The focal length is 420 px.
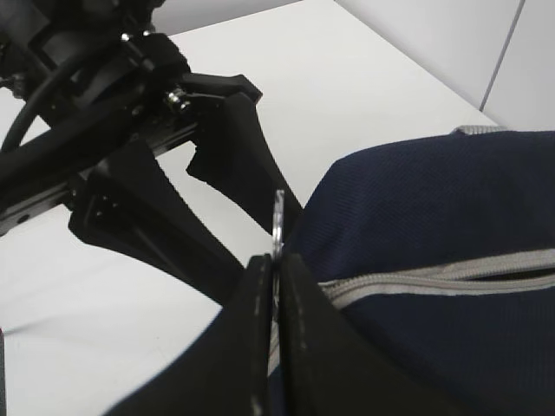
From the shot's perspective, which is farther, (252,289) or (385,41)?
(385,41)

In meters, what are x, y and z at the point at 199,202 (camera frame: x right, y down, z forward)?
(-0.094, 0.012, 0.497)

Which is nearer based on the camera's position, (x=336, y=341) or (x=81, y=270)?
(x=336, y=341)

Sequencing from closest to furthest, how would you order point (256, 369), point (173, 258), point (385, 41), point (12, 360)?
point (256, 369), point (173, 258), point (12, 360), point (385, 41)

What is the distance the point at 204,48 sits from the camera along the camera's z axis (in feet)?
2.448

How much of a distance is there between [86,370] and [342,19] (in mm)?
692

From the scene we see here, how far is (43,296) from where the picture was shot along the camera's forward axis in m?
0.421

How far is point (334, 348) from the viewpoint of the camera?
0.073 meters

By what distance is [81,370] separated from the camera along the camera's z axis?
0.369 metres

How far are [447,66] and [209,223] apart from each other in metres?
0.416

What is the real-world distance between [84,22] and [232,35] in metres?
0.618

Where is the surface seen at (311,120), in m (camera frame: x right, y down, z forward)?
(0.045, -0.099, 0.591)

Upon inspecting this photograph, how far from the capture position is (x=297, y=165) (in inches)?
20.86

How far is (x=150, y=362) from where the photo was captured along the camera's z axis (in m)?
0.370

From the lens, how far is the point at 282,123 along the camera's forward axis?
59.0cm

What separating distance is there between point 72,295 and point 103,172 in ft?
1.009

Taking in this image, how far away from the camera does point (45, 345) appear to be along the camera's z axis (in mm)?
387

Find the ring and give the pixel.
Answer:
(277,217)
